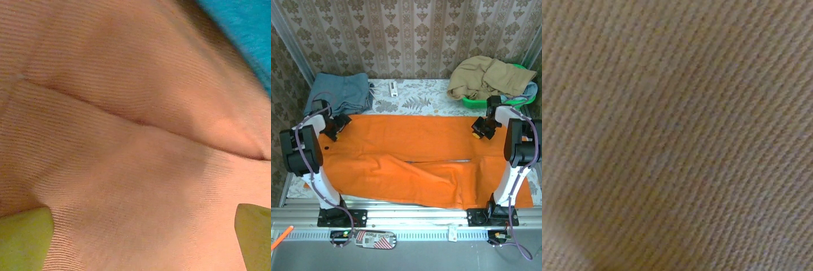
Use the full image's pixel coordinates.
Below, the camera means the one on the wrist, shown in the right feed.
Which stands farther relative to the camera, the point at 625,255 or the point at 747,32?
the point at 625,255

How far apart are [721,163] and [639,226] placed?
0.79 inches

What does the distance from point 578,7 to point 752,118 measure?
0.031m

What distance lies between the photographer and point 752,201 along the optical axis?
7.8 centimetres

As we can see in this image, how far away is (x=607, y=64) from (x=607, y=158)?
17 mm

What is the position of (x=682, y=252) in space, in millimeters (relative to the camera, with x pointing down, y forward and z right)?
(21, 85, 1)

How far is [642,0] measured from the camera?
0.212 feet

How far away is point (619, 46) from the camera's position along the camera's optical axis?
6.8cm

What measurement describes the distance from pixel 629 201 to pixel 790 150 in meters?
0.028

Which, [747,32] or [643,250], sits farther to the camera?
[643,250]

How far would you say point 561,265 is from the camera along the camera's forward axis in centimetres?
9.1

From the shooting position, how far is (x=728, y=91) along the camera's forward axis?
70 millimetres

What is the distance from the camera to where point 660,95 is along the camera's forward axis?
7.1 cm

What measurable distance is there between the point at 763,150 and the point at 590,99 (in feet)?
0.091

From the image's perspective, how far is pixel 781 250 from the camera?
0.082 meters

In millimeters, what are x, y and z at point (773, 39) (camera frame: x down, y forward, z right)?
(-13, 65, 13)

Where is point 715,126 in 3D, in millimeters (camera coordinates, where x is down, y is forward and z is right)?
(-1, 73, 6)

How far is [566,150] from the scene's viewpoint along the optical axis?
7.8 centimetres

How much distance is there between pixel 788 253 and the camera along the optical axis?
0.269 ft

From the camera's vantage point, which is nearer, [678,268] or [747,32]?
[747,32]

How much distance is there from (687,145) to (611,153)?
0.013 meters
